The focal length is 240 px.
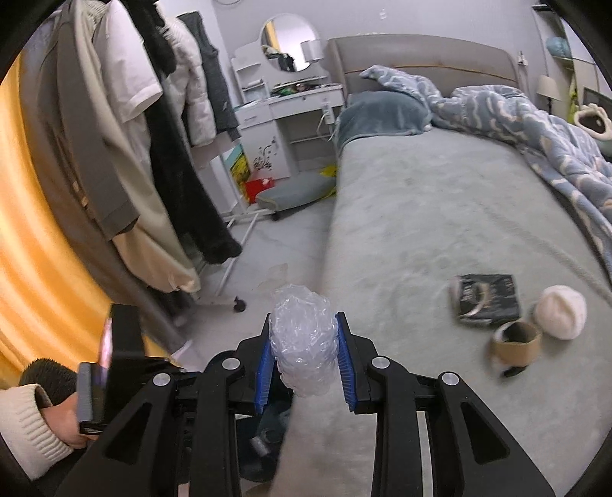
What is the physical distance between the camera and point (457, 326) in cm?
18.4

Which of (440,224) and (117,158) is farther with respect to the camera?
(117,158)

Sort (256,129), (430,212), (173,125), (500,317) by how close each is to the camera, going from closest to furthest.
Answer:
(500,317), (430,212), (173,125), (256,129)

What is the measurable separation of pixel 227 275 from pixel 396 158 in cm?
86.7

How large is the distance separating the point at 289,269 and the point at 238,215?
1.987 ft

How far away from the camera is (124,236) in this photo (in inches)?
18.08

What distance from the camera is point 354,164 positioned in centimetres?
60.2

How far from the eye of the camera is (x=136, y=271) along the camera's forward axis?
550mm

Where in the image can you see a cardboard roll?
(516, 344)

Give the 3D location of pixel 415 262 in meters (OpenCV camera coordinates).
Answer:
(0.135, 0.006, 0.266)

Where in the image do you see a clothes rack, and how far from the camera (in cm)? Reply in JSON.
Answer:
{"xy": [153, 153], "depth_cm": 46.8}

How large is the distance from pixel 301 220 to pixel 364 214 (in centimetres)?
91.3

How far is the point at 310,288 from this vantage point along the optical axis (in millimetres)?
882

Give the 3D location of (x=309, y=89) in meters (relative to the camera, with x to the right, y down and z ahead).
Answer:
(0.027, -1.154, 1.313)

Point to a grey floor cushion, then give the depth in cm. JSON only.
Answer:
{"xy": [295, 191], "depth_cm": 135.2}

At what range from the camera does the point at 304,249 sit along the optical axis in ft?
3.529

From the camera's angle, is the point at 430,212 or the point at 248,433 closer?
the point at 430,212

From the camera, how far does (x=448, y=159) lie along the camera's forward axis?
493 mm

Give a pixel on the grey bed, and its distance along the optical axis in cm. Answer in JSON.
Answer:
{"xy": [421, 199], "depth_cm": 37.2}

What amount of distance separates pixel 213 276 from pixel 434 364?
1044 millimetres

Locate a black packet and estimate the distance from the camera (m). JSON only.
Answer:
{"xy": [486, 302], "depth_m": 0.172}

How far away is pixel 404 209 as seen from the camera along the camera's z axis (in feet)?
1.180

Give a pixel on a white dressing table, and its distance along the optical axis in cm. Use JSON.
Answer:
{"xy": [283, 111], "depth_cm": 133.1}
